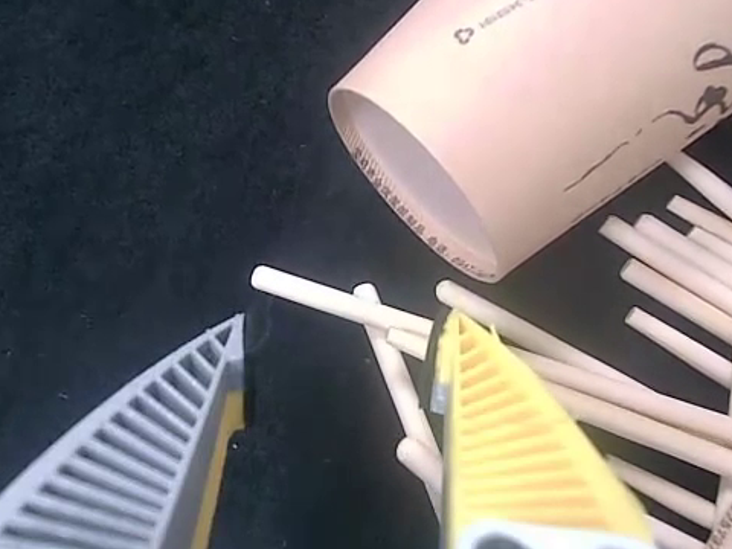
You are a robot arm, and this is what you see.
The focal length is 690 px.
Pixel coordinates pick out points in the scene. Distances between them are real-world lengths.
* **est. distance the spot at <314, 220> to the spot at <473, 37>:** 0.066 m
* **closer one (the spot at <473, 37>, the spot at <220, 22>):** the spot at <473, 37>
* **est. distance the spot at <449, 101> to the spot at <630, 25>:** 0.036 m
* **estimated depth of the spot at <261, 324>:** 0.167 m
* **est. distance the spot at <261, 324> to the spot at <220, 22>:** 0.086 m
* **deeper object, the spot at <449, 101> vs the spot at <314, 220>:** the spot at <314, 220>
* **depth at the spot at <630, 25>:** 0.127 m
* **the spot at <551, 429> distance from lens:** 0.102 m
